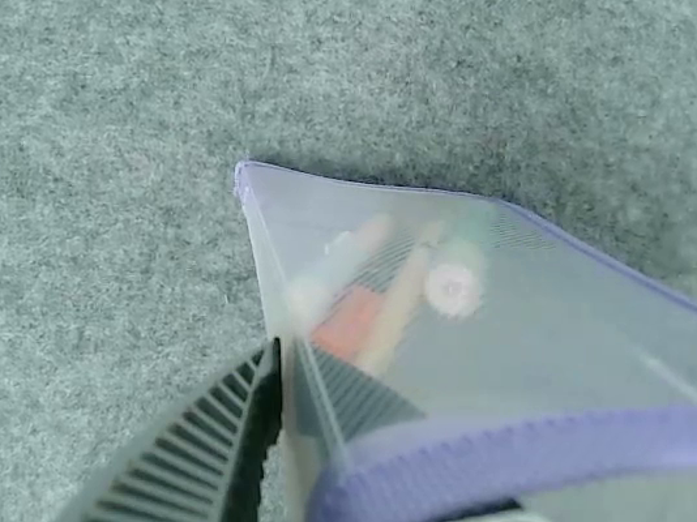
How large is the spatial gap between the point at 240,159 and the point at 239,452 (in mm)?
196

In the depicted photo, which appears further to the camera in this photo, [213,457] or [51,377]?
[51,377]

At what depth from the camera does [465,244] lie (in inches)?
8.72

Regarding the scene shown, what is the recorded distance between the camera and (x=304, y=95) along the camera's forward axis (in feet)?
0.916

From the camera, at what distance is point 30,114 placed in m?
0.264

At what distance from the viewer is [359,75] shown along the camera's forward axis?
0.283m

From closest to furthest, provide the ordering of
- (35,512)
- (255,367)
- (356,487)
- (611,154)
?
(356,487) < (255,367) < (35,512) < (611,154)

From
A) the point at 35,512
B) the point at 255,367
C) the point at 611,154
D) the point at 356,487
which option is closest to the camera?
the point at 356,487

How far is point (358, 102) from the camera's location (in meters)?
0.282

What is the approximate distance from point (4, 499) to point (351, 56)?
25.7 centimetres

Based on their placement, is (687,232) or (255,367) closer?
(255,367)

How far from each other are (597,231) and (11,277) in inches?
10.89

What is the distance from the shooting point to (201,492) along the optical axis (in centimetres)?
8.8

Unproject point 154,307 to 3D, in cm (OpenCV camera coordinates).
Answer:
(-8.9, 2.1, 26.8)

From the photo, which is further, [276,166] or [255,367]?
[276,166]

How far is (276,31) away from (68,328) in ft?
0.548

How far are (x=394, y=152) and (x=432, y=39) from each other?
0.190ft

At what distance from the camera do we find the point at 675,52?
0.303 meters

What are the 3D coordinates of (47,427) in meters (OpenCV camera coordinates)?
(-0.135, 0.074, 0.261)

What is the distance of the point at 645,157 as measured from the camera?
0.299 m

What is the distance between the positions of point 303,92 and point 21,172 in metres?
0.133

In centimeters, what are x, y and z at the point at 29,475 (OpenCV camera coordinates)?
(-14.2, 9.6, 26.0)

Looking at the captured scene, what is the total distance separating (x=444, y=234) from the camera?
0.742 ft
